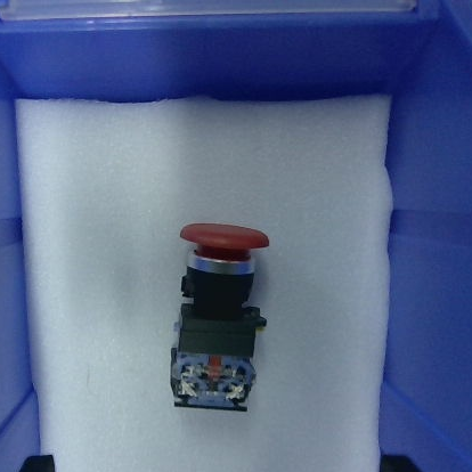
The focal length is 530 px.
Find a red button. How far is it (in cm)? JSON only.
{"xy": [225, 242], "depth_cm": 21.4}
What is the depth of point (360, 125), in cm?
24.1
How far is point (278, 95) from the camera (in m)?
0.24
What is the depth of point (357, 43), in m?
0.21
